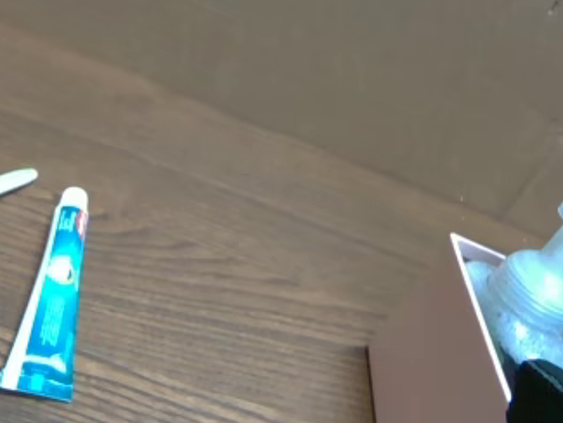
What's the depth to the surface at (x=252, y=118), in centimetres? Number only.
60.9
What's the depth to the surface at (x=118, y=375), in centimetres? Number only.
28.5
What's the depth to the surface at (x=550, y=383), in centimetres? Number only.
8.9
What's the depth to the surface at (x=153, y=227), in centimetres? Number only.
39.2
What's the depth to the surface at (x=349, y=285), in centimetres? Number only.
44.1
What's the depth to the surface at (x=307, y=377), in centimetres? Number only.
34.4
